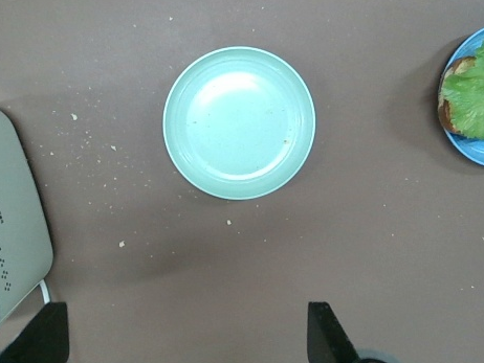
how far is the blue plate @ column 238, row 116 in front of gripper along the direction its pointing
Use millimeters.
388 mm

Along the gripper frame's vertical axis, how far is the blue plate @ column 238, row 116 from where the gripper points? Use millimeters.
Up 83 mm

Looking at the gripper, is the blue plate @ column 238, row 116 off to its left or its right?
Right

